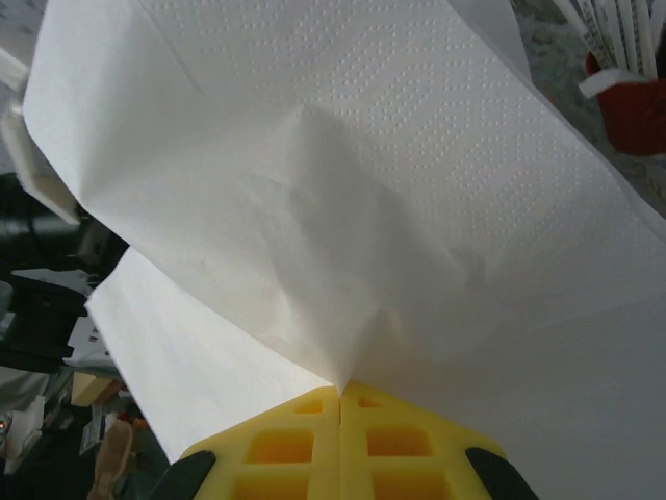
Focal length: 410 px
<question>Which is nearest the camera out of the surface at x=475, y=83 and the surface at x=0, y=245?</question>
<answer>surface at x=475, y=83</answer>
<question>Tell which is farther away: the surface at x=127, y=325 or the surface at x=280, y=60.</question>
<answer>surface at x=127, y=325</answer>
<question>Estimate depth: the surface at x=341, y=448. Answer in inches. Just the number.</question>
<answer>2.5</answer>
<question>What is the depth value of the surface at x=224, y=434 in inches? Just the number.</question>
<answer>2.7</answer>
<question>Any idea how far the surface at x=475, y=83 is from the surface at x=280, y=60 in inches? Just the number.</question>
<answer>1.5</answer>
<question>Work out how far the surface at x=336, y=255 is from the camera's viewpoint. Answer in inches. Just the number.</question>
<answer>3.6</answer>
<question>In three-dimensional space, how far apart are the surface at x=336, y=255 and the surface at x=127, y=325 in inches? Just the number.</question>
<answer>4.4</answer>
